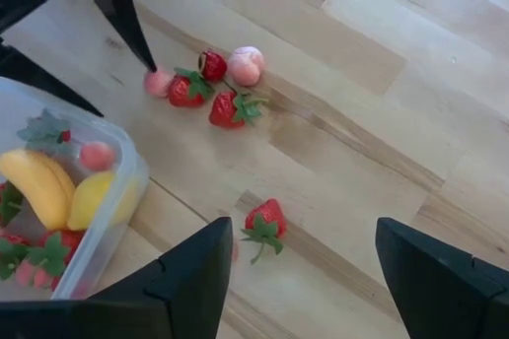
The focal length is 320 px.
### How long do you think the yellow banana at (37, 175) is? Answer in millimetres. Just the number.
73

